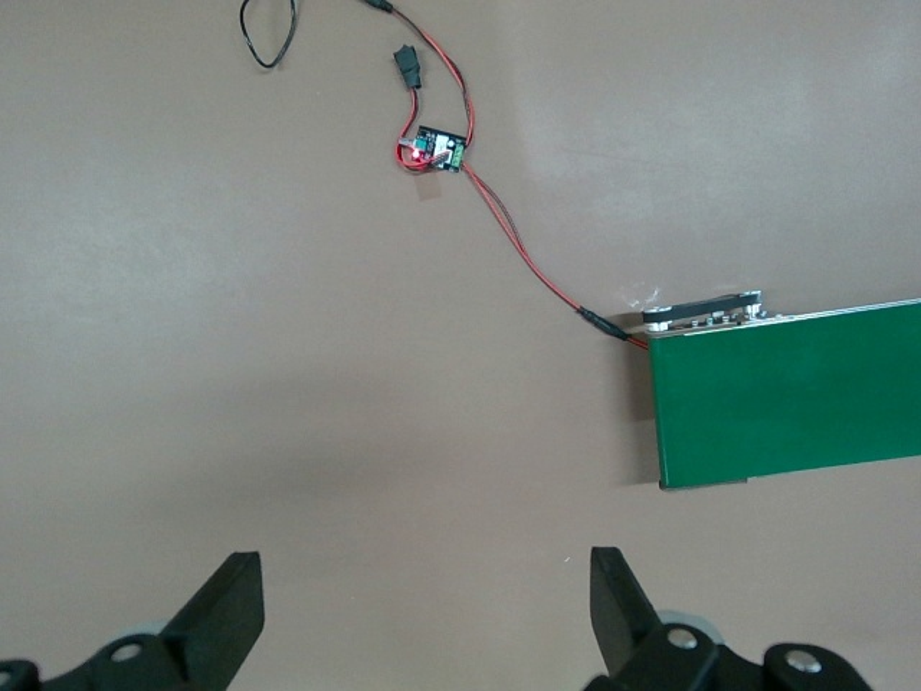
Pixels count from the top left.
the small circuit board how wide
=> The width of the small circuit board is 48 mm.
